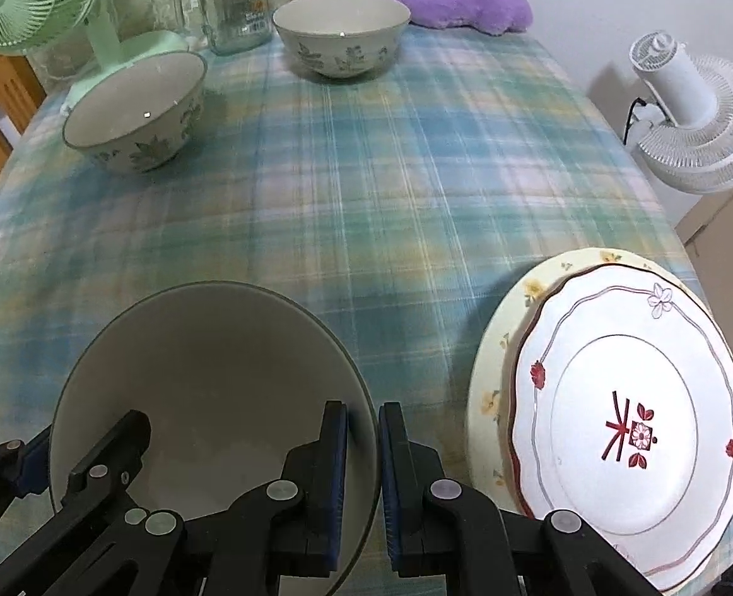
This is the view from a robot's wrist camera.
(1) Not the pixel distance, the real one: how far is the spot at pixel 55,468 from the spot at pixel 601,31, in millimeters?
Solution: It's about 849mm.
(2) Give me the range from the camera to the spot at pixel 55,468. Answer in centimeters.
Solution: Its depth is about 9.9cm.
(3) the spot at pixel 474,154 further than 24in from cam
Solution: no
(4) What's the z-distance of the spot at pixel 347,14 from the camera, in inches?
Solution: Roughly 12.6in.
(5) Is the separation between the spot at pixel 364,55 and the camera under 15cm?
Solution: no
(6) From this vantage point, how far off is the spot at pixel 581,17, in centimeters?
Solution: Approximately 45.7cm.
